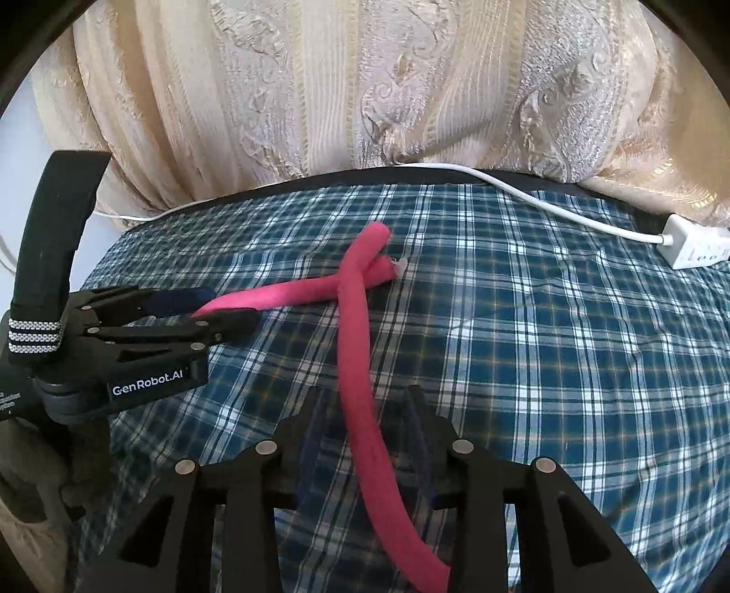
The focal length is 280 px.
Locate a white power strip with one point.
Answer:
[693, 246]

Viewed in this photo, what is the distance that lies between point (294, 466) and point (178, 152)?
48.5 cm

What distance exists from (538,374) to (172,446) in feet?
0.696

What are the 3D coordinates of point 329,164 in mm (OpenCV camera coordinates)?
(-46, -192, 305)

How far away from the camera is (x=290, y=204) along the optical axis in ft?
0.936

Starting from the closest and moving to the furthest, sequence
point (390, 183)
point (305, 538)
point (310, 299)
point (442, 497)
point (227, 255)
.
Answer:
point (442, 497)
point (305, 538)
point (310, 299)
point (227, 255)
point (390, 183)

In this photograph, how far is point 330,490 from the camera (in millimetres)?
107

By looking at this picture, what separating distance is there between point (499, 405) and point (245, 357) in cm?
14.6

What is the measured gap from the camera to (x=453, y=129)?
21.8 cm

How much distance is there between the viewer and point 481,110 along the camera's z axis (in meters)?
0.184

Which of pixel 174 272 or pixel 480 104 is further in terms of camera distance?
pixel 174 272

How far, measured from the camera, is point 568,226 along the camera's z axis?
187 millimetres

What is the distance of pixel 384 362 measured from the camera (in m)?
0.144

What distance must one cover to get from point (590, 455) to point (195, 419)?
0.702 feet

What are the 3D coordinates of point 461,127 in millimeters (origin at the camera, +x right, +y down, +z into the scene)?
(92, -186, 213)

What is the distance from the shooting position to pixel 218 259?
0.803ft

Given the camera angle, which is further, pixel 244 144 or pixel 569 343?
pixel 244 144

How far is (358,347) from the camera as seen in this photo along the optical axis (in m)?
0.130
